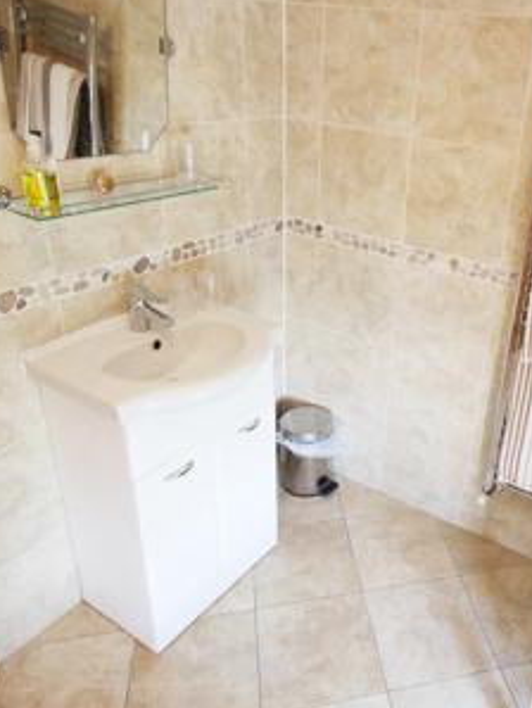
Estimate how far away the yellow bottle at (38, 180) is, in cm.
132.5
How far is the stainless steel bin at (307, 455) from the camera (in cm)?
231.6
